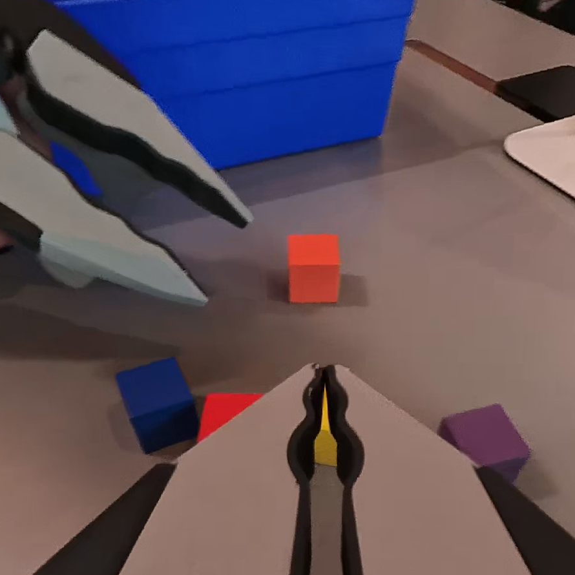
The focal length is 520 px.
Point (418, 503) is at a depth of 7.9 cm.
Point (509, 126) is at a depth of 44.5 cm.
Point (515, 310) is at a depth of 27.6 cm.
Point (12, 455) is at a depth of 21.3 cm.
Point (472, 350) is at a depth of 25.4 cm.
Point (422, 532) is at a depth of 7.3 cm.
